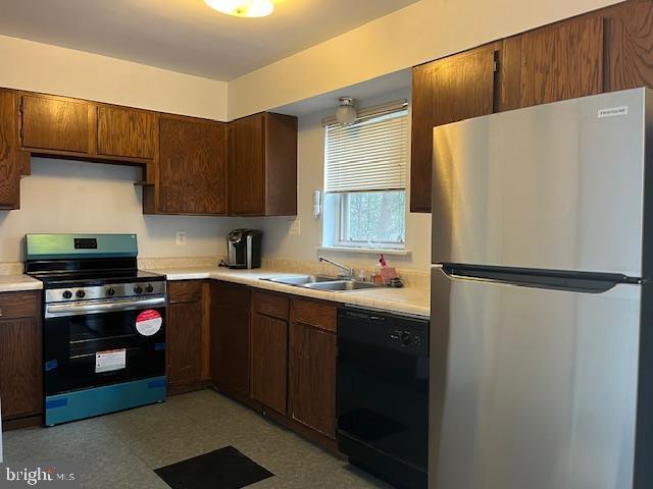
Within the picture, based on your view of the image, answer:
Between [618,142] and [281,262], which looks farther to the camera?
[281,262]

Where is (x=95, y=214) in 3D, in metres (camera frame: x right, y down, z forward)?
(-1.70, -0.22, 3.75)

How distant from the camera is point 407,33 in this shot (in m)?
2.62

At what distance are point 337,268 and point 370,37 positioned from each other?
149cm

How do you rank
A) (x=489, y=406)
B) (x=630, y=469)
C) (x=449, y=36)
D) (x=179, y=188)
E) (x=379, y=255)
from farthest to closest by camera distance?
(x=179, y=188) > (x=379, y=255) > (x=449, y=36) > (x=489, y=406) > (x=630, y=469)

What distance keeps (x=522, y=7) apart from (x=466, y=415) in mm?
1641

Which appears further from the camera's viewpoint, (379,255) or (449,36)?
(379,255)

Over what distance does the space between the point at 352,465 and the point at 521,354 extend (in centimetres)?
139

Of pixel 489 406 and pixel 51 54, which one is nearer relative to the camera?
pixel 489 406

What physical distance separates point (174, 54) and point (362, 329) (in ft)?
7.63

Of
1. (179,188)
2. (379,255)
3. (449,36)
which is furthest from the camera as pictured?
(179,188)

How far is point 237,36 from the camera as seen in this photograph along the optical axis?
3.08 metres

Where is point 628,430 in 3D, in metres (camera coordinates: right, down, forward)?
(0.77, 0.48, 1.31)

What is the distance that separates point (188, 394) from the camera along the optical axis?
3629 millimetres

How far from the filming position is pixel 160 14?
9.17 ft

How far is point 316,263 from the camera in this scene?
371 cm

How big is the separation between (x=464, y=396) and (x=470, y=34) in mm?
1597

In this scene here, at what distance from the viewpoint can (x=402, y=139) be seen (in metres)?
3.11

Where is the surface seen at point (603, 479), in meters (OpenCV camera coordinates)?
(0.73, 0.62, 1.35)

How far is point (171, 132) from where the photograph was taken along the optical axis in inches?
150

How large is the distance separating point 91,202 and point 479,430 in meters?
3.17

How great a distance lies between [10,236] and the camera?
3.41 m

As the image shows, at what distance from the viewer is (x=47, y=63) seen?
3.32m
